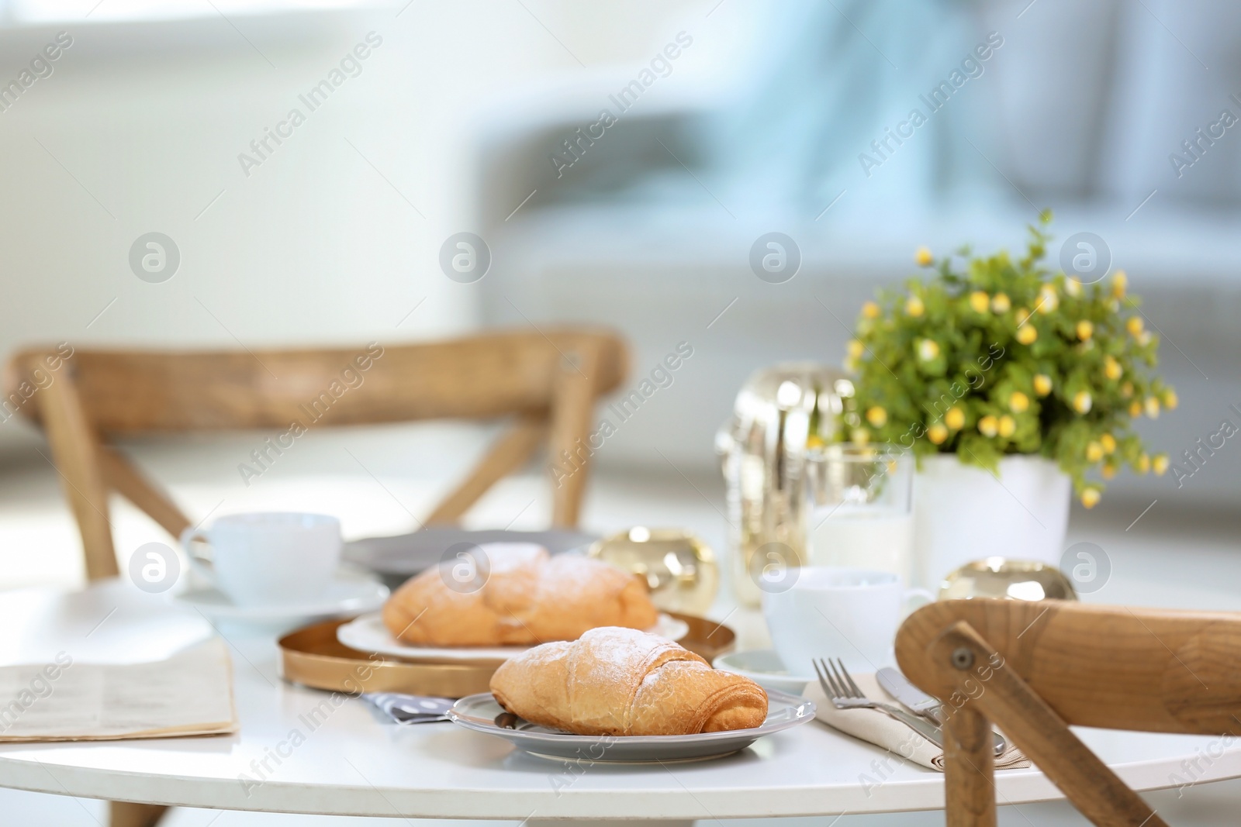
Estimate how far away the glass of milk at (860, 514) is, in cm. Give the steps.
Opposite edges: (860, 444), (860, 567)
Physical size parallel to the image plane ≈ 8.7 cm
Size in pixels = 567 − 444 = 123 px
Focal length ≈ 4620 px
Depth = focal length × physical size ÷ size in pixels = 4620 × 8.7 ÷ 123 = 326.8 cm
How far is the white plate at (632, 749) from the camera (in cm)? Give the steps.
Opposite edges: (450, 719), (813, 717)
Physical size parallel to the image plane ≈ 23.0 cm
Size in pixels = √((813 − 450)² + (719 − 717)²) = 363 px
Depth = focal length × physical size ÷ size in pixels = 4620 × 23.0 ÷ 363 = 292.7 cm
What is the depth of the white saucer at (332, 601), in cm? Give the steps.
Opposite edges: (177, 600), (388, 588)
Physical size parallel to the image plane ≈ 14.8 cm
Size in pixels = √((388 − 177)² + (600 − 588)²) = 211 px
Depth = focal length × physical size ÷ size in pixels = 4620 × 14.8 ÷ 211 = 324.1 cm
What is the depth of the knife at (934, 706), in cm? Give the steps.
Opposite edges: (876, 672), (1003, 752)
Physical size parallel to the image plane ≈ 9.8 cm
Size in pixels = √((1003 − 876)² + (752 − 672)²) = 150 px
Depth = focal length × physical size ÷ size in pixels = 4620 × 9.8 ÷ 150 = 301.8 cm
